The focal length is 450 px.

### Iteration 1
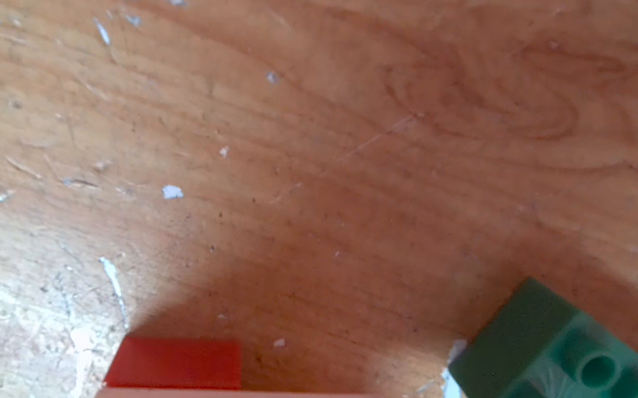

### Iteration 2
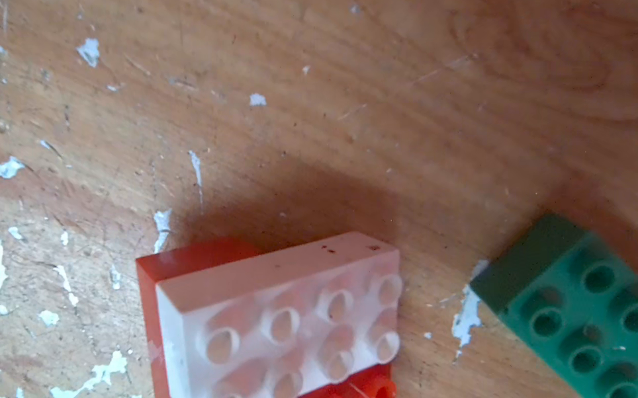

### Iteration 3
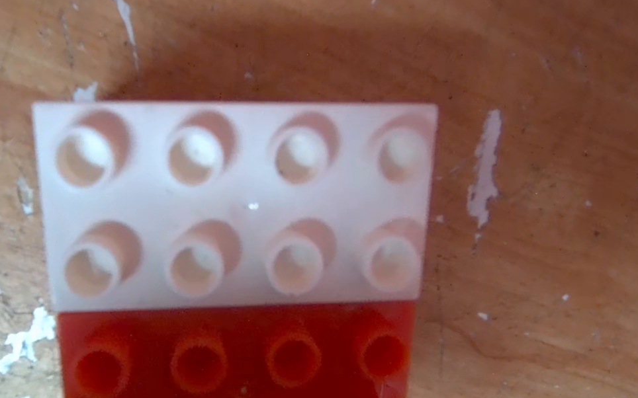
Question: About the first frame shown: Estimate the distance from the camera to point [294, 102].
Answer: 4.2 inches

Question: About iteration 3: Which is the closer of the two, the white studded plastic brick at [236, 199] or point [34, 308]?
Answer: the white studded plastic brick at [236, 199]

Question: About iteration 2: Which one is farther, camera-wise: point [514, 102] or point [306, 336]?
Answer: point [514, 102]

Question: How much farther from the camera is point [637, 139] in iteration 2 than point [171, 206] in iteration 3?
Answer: 3.0 inches

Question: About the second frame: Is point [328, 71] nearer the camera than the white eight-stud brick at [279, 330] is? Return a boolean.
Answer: false

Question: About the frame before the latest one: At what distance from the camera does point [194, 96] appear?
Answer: 5.2 inches

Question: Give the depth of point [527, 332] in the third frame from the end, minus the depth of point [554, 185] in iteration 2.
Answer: -1.4 inches

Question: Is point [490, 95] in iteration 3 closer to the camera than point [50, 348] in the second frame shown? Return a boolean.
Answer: true

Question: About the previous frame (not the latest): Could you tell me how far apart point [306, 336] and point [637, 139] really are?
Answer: 4.4 inches

